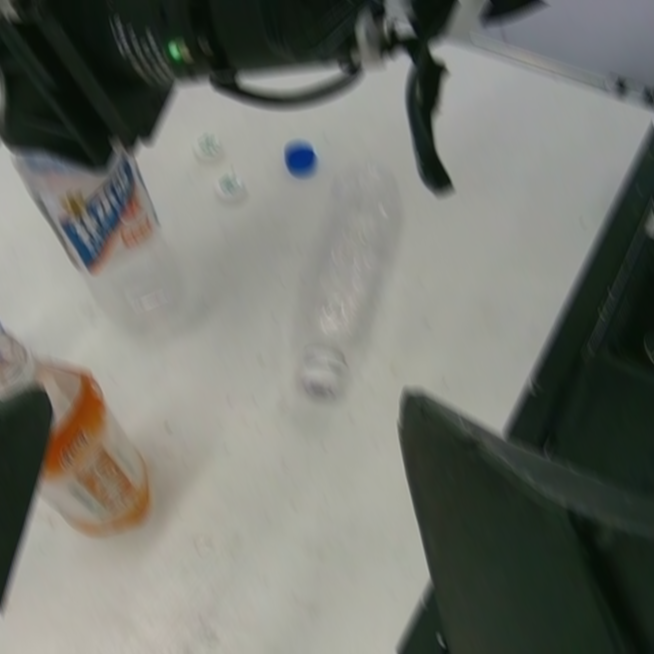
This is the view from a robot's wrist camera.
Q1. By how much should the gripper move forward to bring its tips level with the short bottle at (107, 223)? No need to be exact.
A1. Counting only the direction the gripper points, the short bottle at (107, 223) is ahead of the jaw tips by 20 cm.

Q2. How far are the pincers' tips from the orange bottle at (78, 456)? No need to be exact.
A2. Distance from the claw tips to the orange bottle at (78, 456) is estimated at 18 cm.

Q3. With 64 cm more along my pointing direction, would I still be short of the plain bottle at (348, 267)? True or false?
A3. False.

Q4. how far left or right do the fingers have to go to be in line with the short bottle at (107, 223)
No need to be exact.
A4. The left/right displacement of the short bottle at (107, 223) relative to the tool tip is 8 cm to the left.

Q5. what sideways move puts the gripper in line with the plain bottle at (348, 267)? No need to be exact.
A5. Measured sideways from the fingers, the position of the plain bottle at (348, 267) is 10 cm to the right.

